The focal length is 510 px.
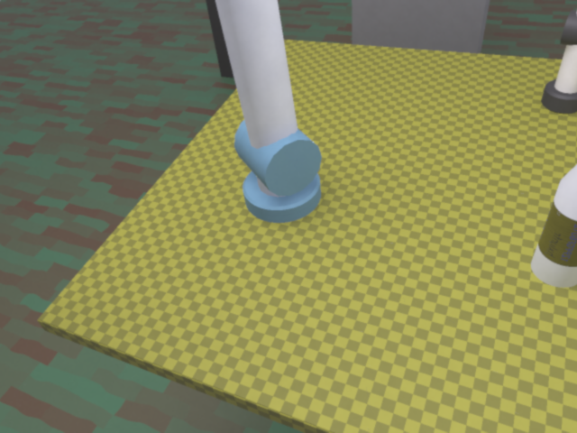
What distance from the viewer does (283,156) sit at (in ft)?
2.33

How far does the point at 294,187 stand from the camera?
0.76 m

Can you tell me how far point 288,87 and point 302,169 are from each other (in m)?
0.12

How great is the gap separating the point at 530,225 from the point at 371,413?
1.208 feet

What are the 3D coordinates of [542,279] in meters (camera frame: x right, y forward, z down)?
(0.324, 0.670, 0.080)

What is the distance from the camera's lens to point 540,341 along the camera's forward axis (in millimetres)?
611

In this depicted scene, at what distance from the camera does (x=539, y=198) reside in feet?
2.56

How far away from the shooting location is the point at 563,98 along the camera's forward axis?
90.2 centimetres

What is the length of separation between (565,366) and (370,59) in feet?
2.52

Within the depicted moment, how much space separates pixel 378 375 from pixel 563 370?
0.661 feet

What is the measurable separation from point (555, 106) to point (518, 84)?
111 mm

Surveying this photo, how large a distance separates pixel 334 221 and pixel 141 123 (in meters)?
2.16

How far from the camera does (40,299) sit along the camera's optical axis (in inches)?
73.64

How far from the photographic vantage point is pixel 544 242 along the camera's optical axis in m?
0.64

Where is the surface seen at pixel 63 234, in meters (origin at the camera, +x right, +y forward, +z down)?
(-0.965, 2.123, 0.075)

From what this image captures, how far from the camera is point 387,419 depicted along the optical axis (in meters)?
0.56

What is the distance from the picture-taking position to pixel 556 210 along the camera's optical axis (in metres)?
0.60

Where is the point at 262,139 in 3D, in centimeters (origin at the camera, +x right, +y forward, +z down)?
(-3.6, 71.0, -10.8)
